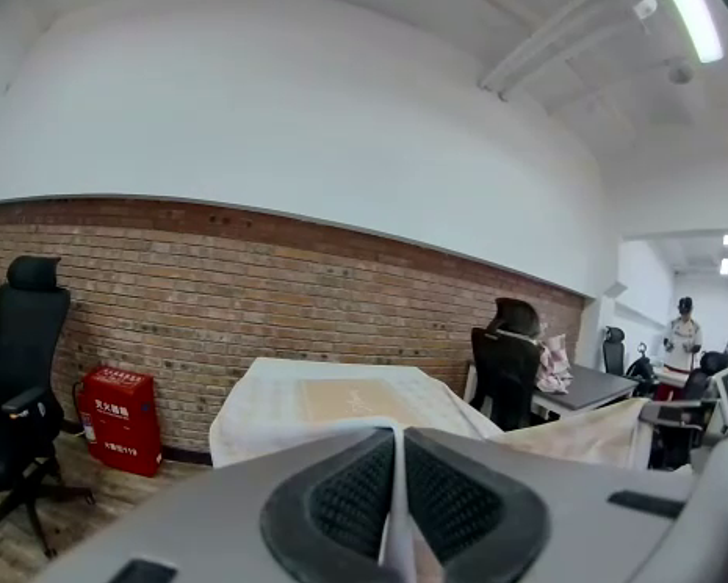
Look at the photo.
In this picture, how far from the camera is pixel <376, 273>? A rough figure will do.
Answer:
~1.4 m
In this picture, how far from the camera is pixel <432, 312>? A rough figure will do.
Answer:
~1.4 m
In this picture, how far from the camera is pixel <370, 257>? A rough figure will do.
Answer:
~1.3 m
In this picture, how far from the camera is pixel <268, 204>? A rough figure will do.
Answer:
~1.1 m
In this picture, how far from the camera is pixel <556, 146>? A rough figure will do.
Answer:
~1.6 m
